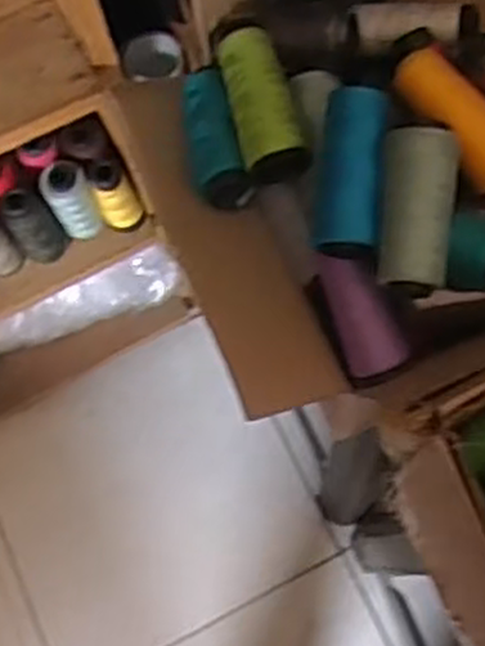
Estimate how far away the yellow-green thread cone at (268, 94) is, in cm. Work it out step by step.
Opposite edges: (240, 21), (289, 180)
Physical size ≈ 11.9 cm
Size in pixels = √((289 - 240)² + (180 - 21)²) = 166 px
Focal length ≈ 910 px
Distance from the camera = focal length × physical size / size in pixels = 910 × 11.9 / 166 = 65.2 cm
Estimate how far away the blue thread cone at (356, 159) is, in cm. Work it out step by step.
Opposite edges: (359, 86), (347, 253)
Physical size ≈ 11.4 cm
Size in pixels = √((359 - 347)² + (253 - 86)²) = 167 px
Distance from the camera = focal length × physical size / size in pixels = 910 × 11.4 / 167 = 62.1 cm
